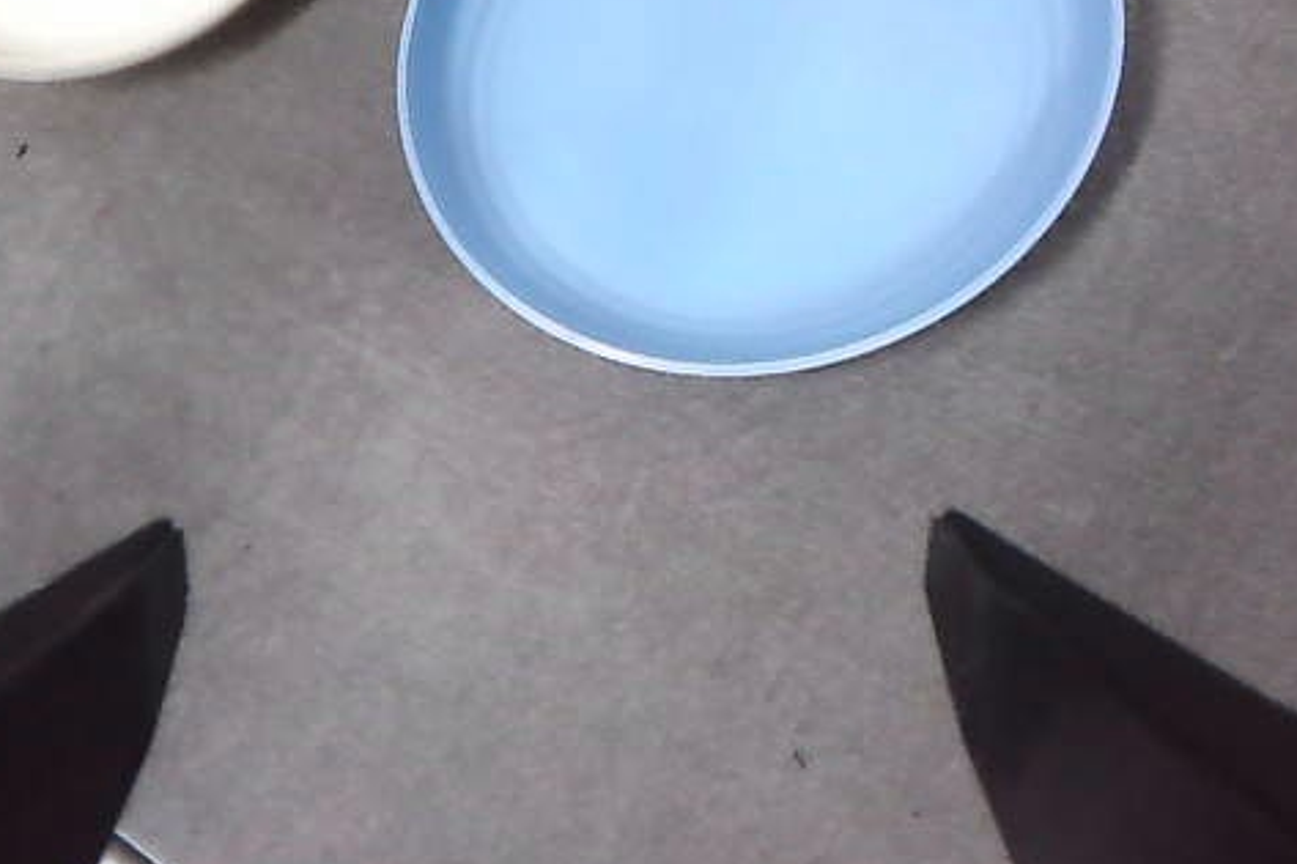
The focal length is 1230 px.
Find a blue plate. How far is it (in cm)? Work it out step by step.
Pixel: (763, 42)
Edge pixels: (401, 56), (1120, 56)
Size in pixels = 1120 - 401 = 719 px
Real size ≈ 19.8 cm
Distance = focal length * real size / size in pixels = 1230 * 19.8 / 719 = 33.9 cm
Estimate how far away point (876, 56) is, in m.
0.356
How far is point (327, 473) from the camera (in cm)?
35.6
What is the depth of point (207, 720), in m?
0.339
